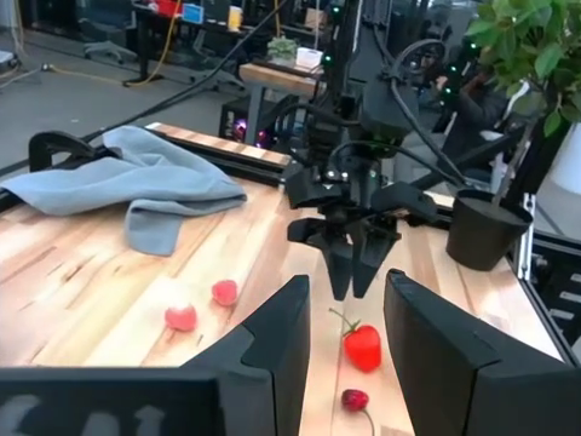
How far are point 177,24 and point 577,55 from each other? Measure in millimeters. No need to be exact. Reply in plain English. Taking depth into account, point 177,24 and point 577,55 are 4695 mm apart.
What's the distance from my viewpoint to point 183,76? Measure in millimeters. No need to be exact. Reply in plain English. Measured from the camera, point 183,76 is 4842 mm away.
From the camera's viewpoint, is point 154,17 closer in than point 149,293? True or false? false
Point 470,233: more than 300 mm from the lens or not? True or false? true
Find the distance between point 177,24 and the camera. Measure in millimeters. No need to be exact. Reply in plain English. From where the picture was taken, point 177,24 is about 4419 mm away.
